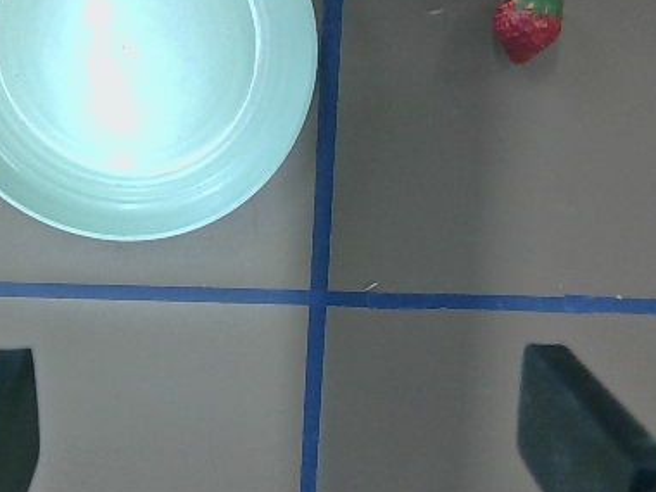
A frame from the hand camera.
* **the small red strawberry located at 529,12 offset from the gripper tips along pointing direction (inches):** 9.3
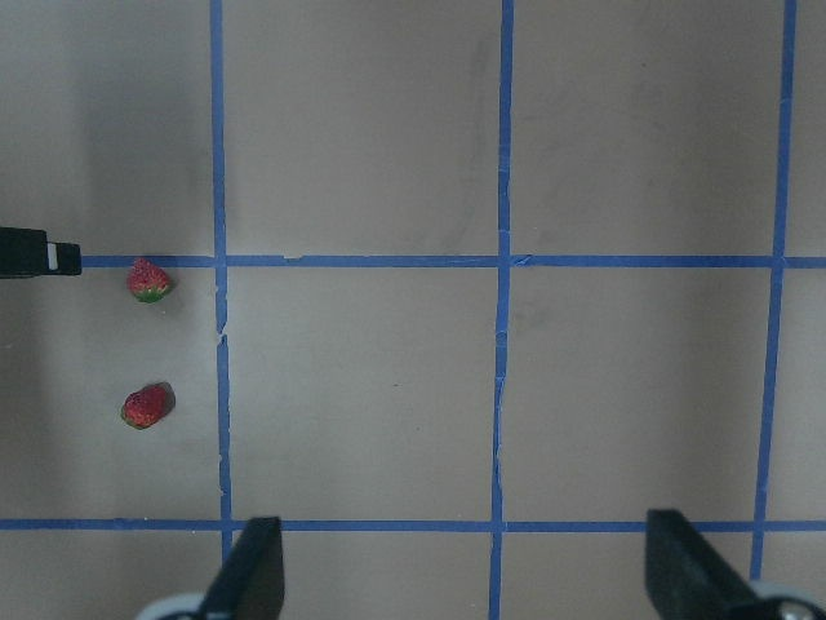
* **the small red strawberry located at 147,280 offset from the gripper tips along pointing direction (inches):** 13.4
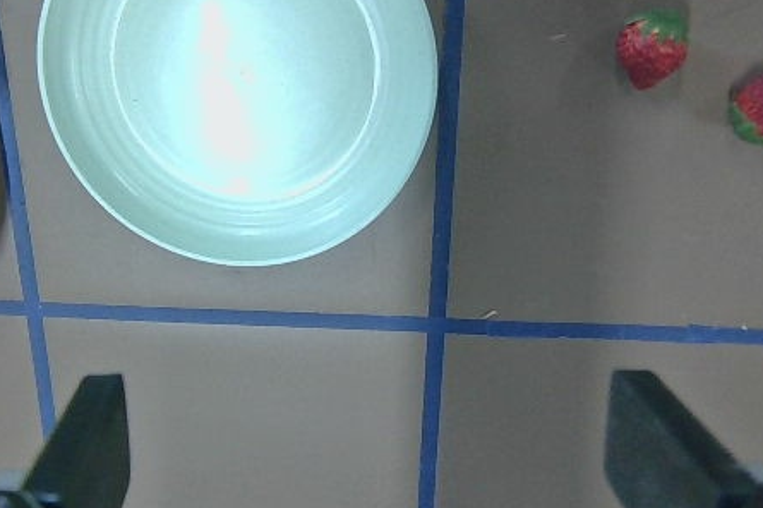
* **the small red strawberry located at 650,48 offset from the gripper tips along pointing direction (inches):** 9.0
